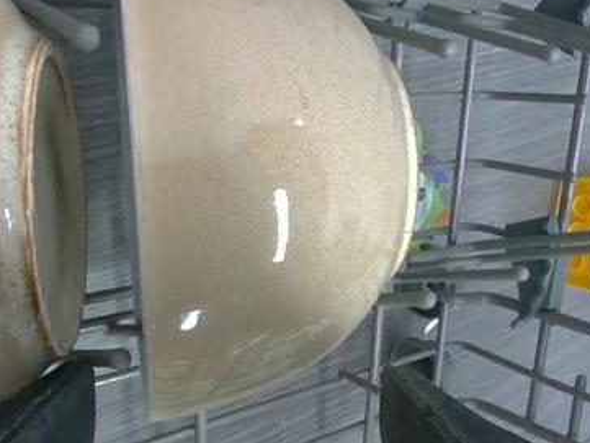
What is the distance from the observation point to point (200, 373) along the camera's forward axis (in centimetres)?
13.3

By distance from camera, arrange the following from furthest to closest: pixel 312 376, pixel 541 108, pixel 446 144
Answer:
1. pixel 541 108
2. pixel 446 144
3. pixel 312 376

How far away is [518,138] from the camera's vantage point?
0.398m

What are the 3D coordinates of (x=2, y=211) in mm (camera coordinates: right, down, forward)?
(-43, -1, 101)

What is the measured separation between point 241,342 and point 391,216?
0.043 metres

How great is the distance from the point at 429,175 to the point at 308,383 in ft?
0.365

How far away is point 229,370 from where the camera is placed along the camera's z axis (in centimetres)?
13.8

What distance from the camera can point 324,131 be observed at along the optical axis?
136 mm

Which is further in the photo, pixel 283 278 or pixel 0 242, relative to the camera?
pixel 283 278

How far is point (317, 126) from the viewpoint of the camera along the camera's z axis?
13.5cm

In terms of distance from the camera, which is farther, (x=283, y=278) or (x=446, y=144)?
(x=446, y=144)

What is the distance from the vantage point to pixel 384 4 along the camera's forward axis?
0.267m

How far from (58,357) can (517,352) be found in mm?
371

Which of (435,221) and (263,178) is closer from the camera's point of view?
(263,178)

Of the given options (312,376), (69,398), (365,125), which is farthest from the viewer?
(312,376)

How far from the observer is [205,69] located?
0.398ft

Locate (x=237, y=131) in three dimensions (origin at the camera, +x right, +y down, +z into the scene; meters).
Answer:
(-0.010, -0.015, 0.123)

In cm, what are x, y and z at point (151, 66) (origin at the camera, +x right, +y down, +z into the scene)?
(-2.4, -2.5, 11.7)

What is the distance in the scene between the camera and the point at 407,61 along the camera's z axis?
0.333 m

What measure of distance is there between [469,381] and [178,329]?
1.061 ft

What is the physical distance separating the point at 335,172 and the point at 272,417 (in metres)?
0.207

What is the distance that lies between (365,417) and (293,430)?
0.133ft

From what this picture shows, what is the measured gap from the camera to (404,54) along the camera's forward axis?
1.083ft
